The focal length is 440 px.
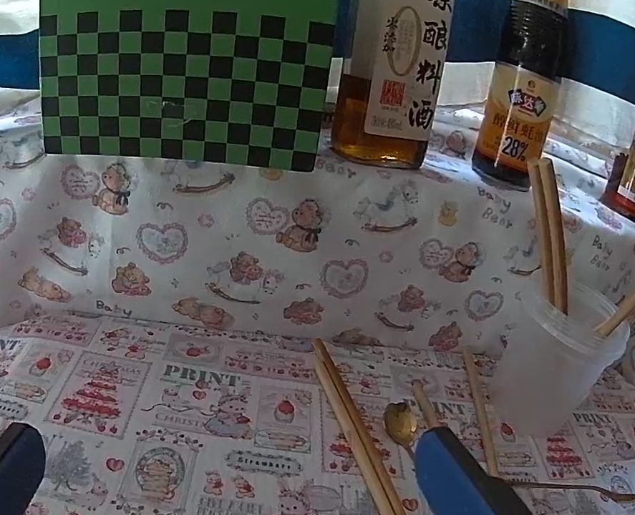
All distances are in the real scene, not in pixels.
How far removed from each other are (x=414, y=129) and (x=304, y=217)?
0.337 ft

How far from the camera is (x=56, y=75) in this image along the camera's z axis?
0.214m

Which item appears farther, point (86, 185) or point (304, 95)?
point (86, 185)

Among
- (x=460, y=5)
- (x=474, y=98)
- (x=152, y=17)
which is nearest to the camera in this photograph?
(x=152, y=17)

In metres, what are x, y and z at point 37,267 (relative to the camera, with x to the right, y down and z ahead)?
(-0.216, 0.004, 0.292)

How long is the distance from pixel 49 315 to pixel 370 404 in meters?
0.266

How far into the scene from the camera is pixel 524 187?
0.350 m

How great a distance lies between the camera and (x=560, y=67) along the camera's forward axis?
0.307 m

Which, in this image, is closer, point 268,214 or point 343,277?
point 268,214

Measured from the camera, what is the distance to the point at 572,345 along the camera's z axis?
0.260 meters

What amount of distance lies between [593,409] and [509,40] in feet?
1.089

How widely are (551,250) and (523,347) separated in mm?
87

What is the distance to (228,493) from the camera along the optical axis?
213mm

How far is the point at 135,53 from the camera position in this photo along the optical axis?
0.216m

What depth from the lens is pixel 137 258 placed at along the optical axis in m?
0.298

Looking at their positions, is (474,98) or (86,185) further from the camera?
(474,98)

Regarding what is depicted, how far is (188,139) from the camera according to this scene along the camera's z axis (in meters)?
0.249

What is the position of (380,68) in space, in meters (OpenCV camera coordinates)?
(0.046, -0.125, 0.272)

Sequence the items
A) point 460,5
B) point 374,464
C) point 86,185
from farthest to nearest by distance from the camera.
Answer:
point 460,5
point 86,185
point 374,464

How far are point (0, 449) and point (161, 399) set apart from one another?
0.202 metres

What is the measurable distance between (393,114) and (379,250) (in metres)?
0.099

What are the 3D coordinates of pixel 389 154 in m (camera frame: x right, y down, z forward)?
(0.054, -0.074, 0.308)

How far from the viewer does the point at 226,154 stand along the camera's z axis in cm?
25.8
